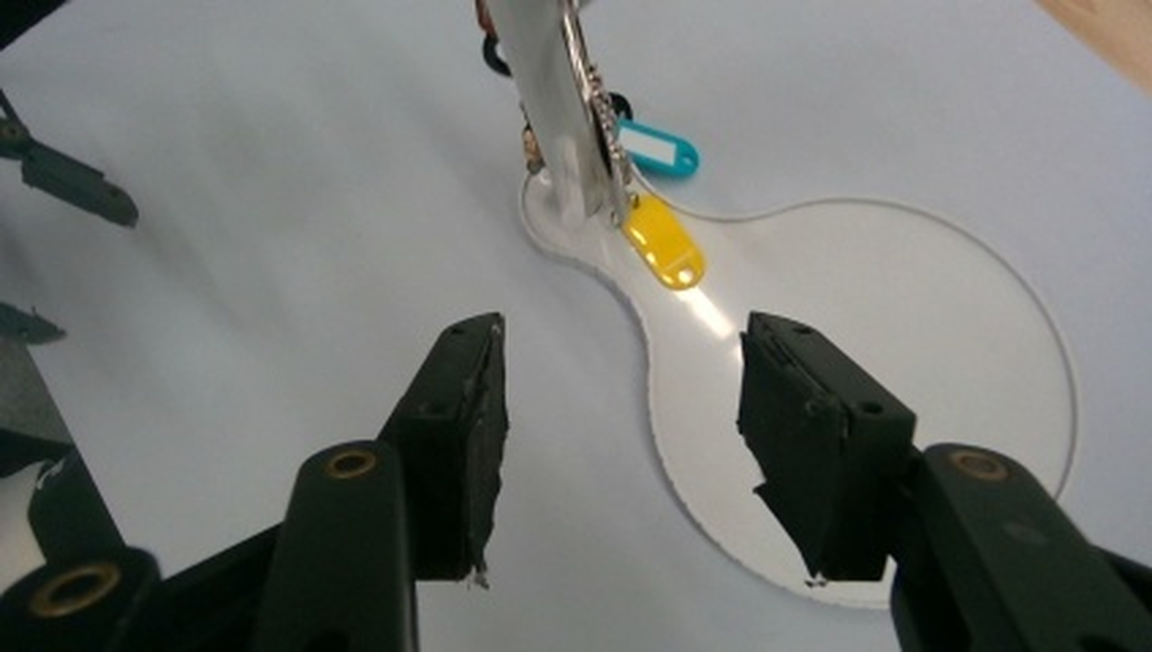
narrower than 1 centimetre, the yellow tag located at column 664, row 245?
=> No
How much distance lies between the teal tag located at column 658, row 148 and the yellow tag located at column 664, row 245, point to point (centimeters)?
=> 4.8
Determine whether the post or the teal tag located at column 658, row 148 is closer to the camera.
=> post
Check the length of the yellow tag located at column 664, row 245. Give it in centimeters.
=> 4.7
Distance of the yellow tag located at column 664, row 245 from the lens (centimeters)?
=> 27.0
